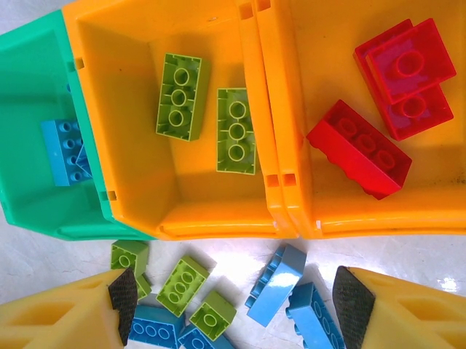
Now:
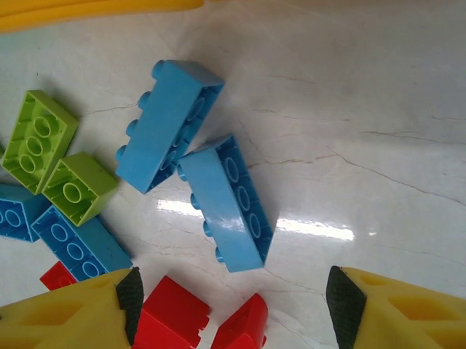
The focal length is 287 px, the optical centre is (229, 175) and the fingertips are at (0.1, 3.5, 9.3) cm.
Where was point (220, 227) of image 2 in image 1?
[313, 343]
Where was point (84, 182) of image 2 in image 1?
[220, 315]
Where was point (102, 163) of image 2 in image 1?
[224, 296]
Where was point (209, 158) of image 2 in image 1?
[307, 309]
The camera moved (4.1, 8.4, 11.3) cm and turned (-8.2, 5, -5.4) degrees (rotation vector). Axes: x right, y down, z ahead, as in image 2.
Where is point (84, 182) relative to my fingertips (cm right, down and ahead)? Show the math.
In image 1: (220, 315)
Lens distortion: small
With the camera's turn undone = (220, 315) rotated by (8.2, -5, 5.4) degrees = (185, 266)
Parallax in x = 185 − 84 = 101 px
Pixels from centre = 185 − 229 = -44 px
Depth = (focal length × move right − pixels from centre × move ahead) ÷ parallax = (287 × 4.1 − (-44) × 11.3) ÷ 101 = (1176.7 − (-497.2)) ÷ 101 = 1673.9 ÷ 101 = 16.6 cm
Right of the camera = (x − centre x) × depth ÷ focal length = (84 − 229) × 16.6 ÷ 287 = -8.4 cm
Down from the camera = (y − centre y) × depth ÷ focal length = (182 − 175) × 16.6 ÷ 287 = 0.4 cm
From the fingertips = (right, down, depth) − fingertips = (-8.4, 0.4, 16.6) − (0.1, 3.5, 9.3) = (-8.5, -3.1, 7.3) cm
Would the fingertips close on that exact spot? no
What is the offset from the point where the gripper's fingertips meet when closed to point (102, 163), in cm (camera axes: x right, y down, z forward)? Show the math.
In image 1: (224, 296)
Lens distortion: small
With the camera's turn undone = (224, 296) rotated by (8.2, -5, 5.4) degrees = (191, 249)
Parallax in x = 191 − 102 = 89 px
Pixels from centre = 191 − 229 = -38 px
Depth = (focal length × move right − pixels from centre × move ahead) ÷ parallax = (287 × 4.1 − (-38) × 11.3) ÷ 89 = (1176.7 − (-429.4)) ÷ 89 = 1606.1 ÷ 89 = 18.0 cm
Right of the camera = (x − centre x) × depth ÷ focal length = (102 − 229) × 18.0 ÷ 287 = -8.0 cm
Down from the camera = (y − centre y) × depth ÷ focal length = (163 − 175) × 18.0 ÷ 287 = -0.8 cm
From the fingertips = (right, down, depth) − fingertips = (-8.0, -0.8, 18.0) − (0.1, 3.5, 9.3) = (-8.1, -4.3, 8.7) cm
Would the fingertips close on that exact spot? no
